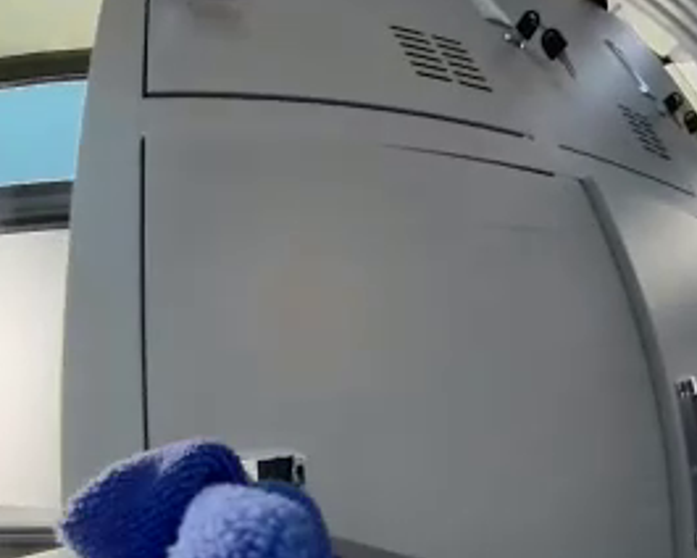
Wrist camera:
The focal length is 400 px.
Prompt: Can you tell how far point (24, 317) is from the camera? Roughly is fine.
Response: roughly 68 cm

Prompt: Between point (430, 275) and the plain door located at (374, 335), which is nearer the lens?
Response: the plain door located at (374, 335)

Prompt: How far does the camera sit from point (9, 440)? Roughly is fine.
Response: roughly 56 cm

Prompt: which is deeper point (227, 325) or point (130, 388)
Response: point (227, 325)

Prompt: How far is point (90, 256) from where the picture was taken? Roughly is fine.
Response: roughly 13 cm

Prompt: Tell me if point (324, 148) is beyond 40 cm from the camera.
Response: no

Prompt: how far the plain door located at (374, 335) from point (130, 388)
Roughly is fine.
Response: roughly 10 cm

